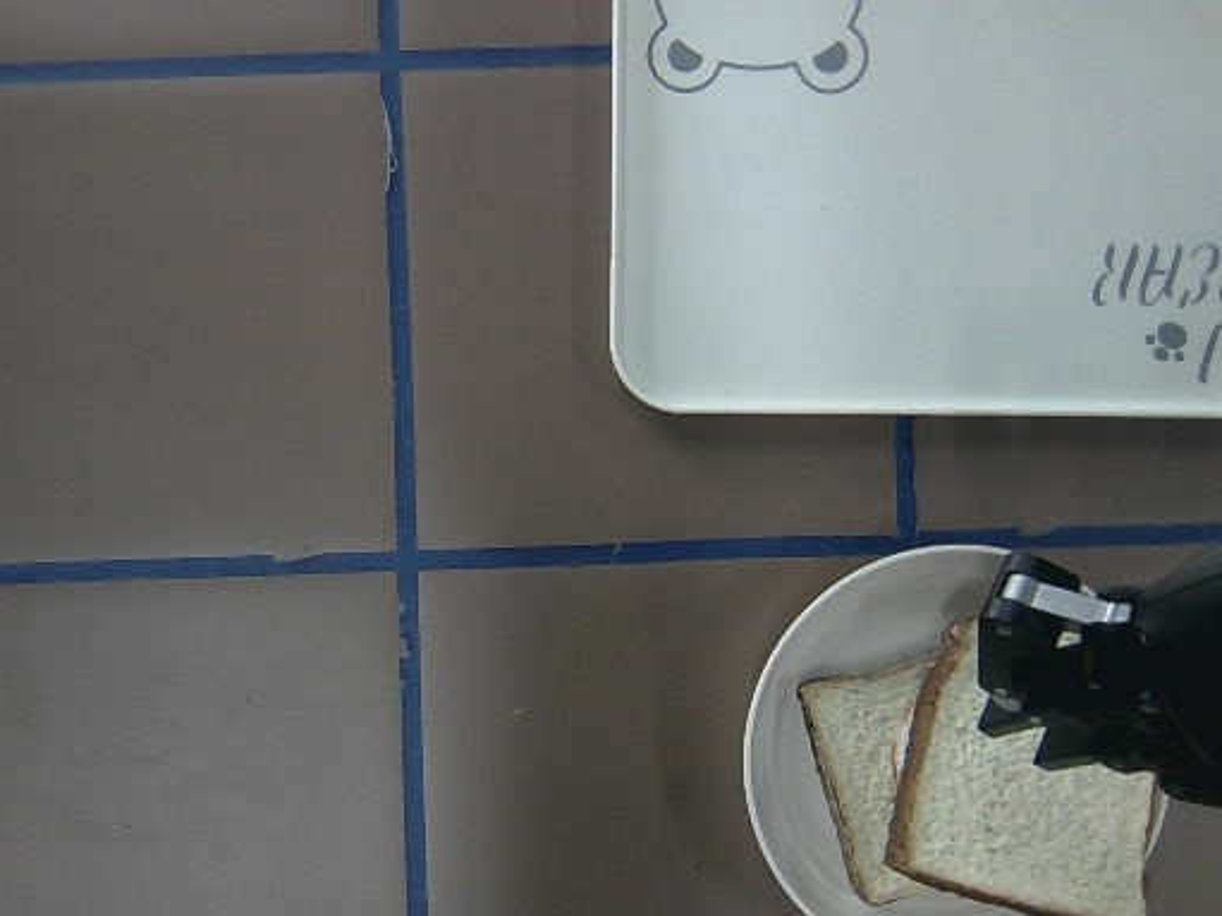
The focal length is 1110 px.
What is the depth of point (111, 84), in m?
0.526
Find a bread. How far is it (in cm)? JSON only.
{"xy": [991, 826], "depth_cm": 47.9}
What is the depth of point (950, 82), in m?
0.524
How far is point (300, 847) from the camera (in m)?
0.532
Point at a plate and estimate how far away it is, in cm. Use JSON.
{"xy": [890, 611], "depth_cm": 52.3}
